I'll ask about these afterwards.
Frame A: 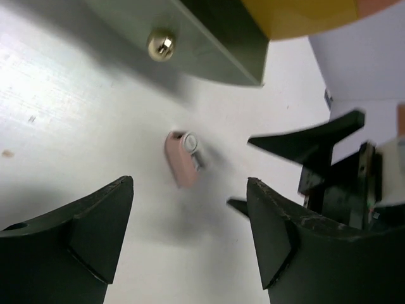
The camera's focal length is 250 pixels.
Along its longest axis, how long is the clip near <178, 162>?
roughly 6.6 cm

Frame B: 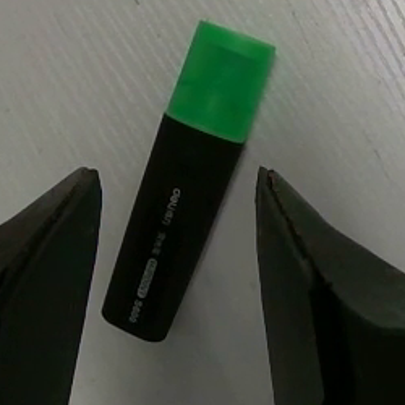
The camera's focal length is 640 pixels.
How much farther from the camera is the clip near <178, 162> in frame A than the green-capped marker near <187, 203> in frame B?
8.1 cm

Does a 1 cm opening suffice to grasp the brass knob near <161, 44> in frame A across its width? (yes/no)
no

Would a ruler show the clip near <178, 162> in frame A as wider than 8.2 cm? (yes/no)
no

